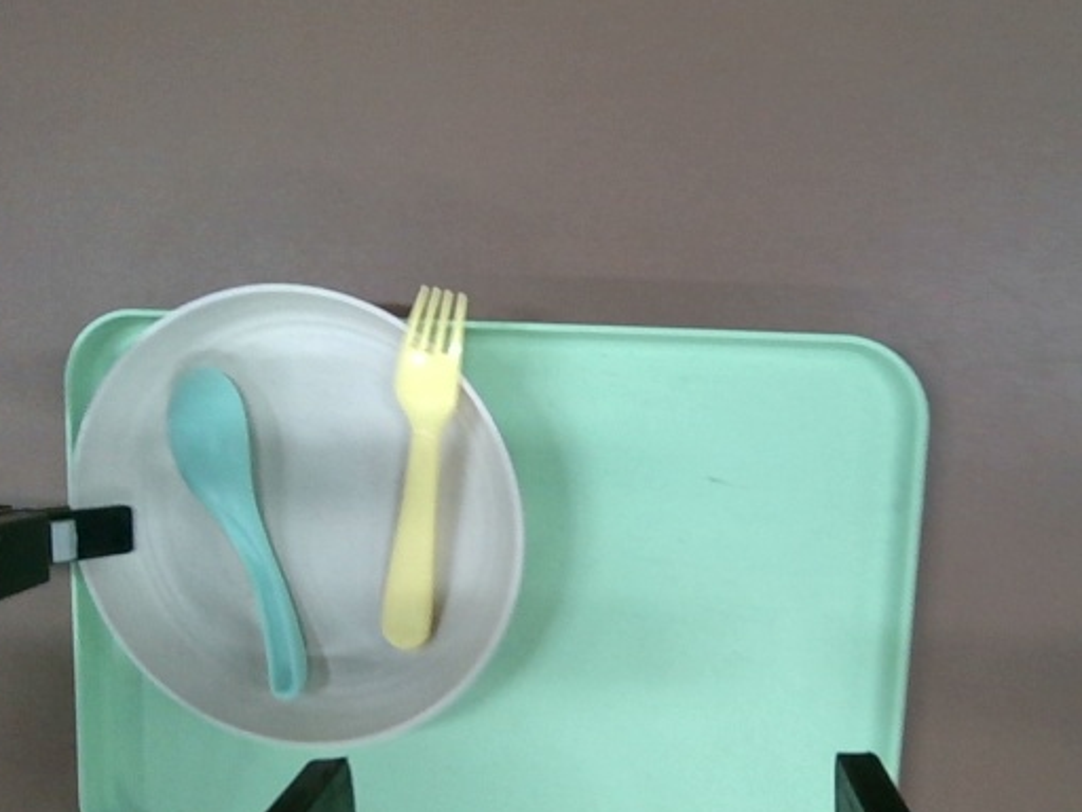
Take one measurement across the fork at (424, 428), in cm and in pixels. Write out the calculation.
Real span ≈ 15.5 cm
Edges: (407, 648), (435, 288)
Span in pixels = √((435 − 407)² + (648 − 288)²) = 361 px
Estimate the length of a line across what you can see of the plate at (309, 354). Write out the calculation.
Real span ≈ 19.7 cm
Edges: (129, 350), (465, 686)
Span in pixels = √((465 − 129)² + (686 − 350)²) = 475 px
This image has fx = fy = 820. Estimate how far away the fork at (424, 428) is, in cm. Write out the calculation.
Distance from the camera = focal length × real span ÷ span in pixels = 820 × 15.5 ÷ 361 = 35.2 cm
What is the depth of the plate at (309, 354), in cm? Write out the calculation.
Distance from the camera = focal length × real span ÷ span in pixels = 820 × 19.7 ÷ 475 = 34.0 cm
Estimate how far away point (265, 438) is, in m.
0.360
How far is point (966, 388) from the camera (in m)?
0.331
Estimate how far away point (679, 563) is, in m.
0.350
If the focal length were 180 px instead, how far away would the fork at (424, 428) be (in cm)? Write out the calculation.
Distance from the camera = focal length × real span ÷ span in pixels = 180 × 15.5 ÷ 361 = 7.7 cm
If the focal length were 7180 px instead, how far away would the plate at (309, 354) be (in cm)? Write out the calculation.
Distance from the camera = focal length × real span ÷ span in pixels = 7180 × 19.7 ÷ 475 = 297.8 cm
